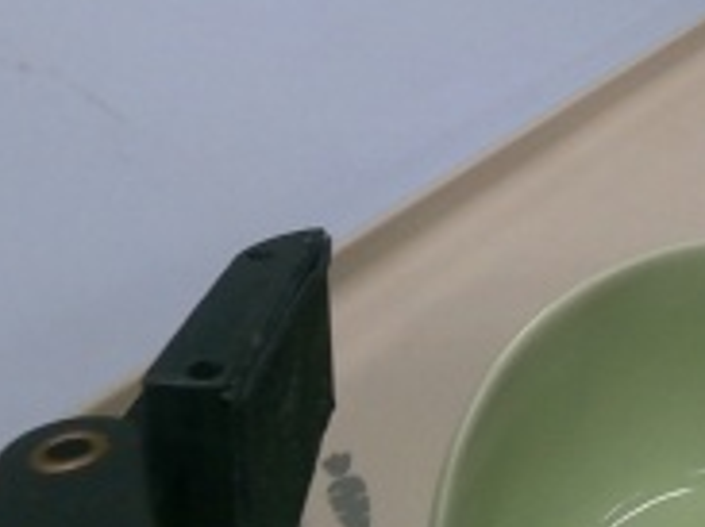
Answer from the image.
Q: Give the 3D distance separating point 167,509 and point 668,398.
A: 11.5 centimetres
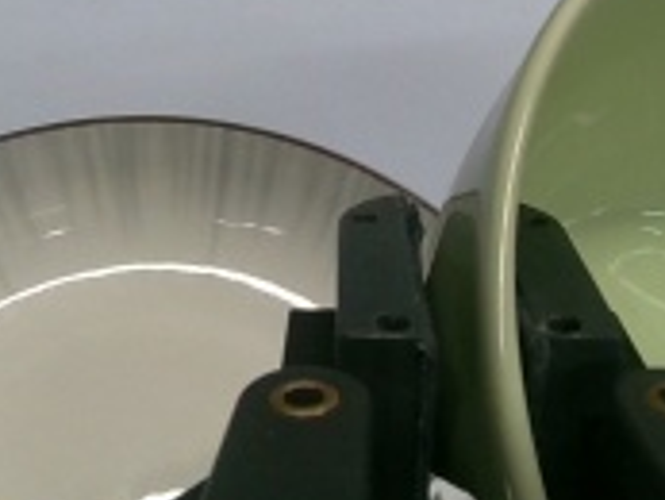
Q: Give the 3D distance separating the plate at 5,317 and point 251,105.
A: 9.0 centimetres
